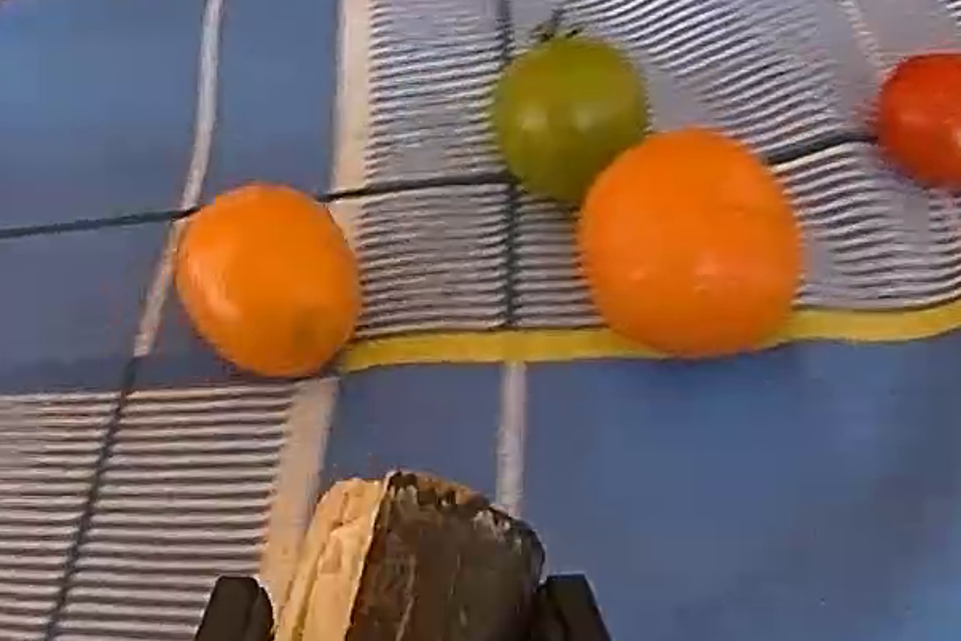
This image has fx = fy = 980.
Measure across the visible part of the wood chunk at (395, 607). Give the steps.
Actual size ≈ 2.8 cm
Edge pixels: (289, 584), (529, 637)
Apparent size = √((529 − 289)² + (637 − 584)²) = 246 px
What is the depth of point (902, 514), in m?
0.140
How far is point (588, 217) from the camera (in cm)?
16.6
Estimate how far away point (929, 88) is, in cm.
17.2
